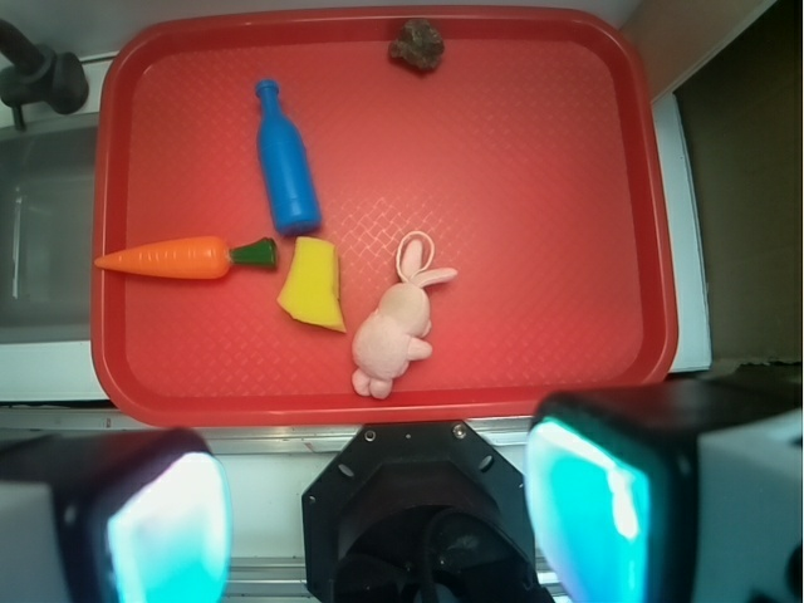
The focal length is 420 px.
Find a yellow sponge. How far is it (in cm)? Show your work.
Pixel: (315, 287)
Opposite edges: (309, 324), (329, 243)
Apparent size = √((329 − 309)² + (324 − 243)²) = 83 px
Real size ≈ 5.6 cm
Depth = focal length × real size ÷ apparent size = 420 × 5.6 ÷ 83 = 28.3 cm
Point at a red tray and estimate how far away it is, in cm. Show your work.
Pixel: (603, 190)
Opposite edges: (94, 228), (664, 202)
Apparent size = √((664 − 94)² + (228 − 202)²) = 571 px
Real size ≈ 41.3 cm
Depth = focal length × real size ÷ apparent size = 420 × 41.3 ÷ 571 = 30.4 cm
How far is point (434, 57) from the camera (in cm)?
30.5
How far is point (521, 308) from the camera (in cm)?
29.8
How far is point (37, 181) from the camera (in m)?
0.305
